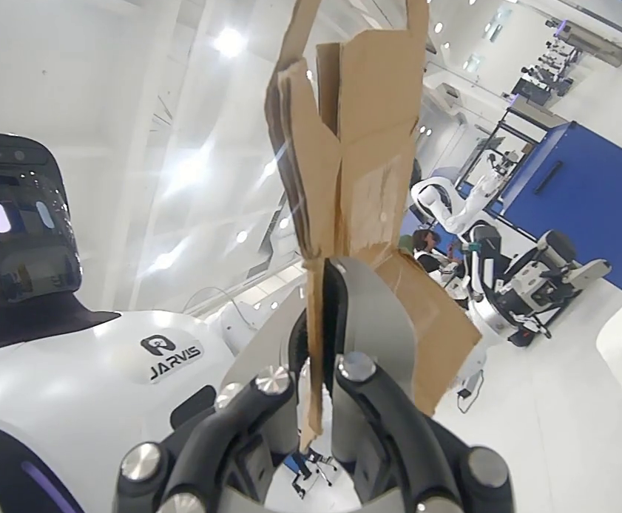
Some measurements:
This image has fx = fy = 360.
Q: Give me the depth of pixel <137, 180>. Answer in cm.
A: 432.3 cm.
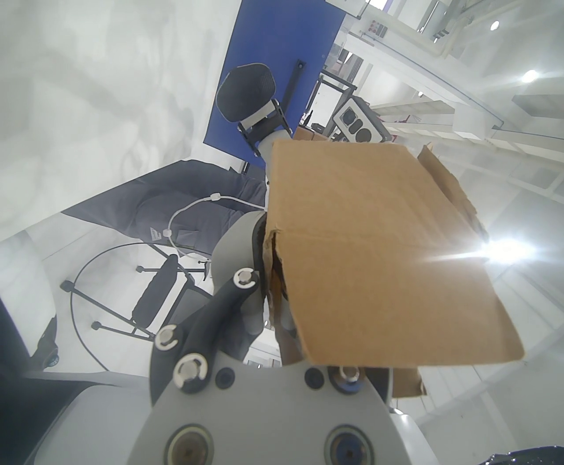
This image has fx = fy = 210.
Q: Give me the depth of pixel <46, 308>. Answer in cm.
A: 58.8 cm.
